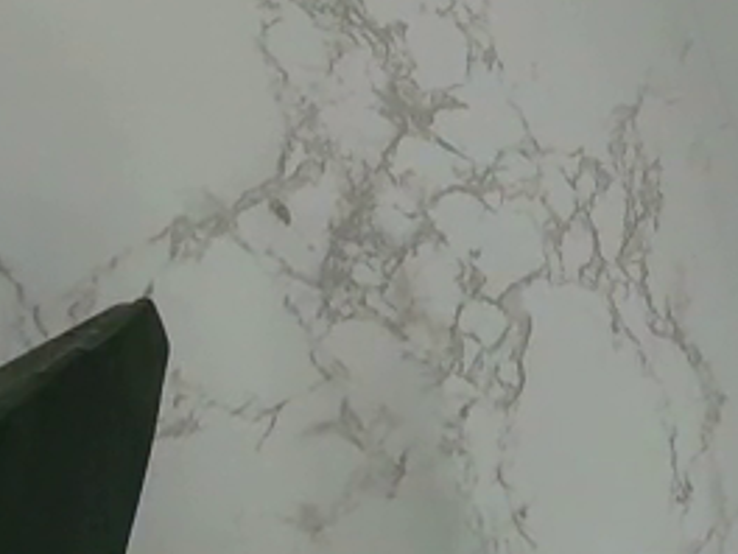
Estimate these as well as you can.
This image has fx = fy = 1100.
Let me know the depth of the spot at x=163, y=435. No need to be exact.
29 cm.
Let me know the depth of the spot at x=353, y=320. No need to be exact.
32 cm.
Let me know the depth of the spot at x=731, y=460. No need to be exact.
36 cm.
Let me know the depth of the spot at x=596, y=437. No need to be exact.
34 cm.
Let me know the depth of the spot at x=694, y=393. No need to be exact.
36 cm.
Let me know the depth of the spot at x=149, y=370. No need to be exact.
15 cm.
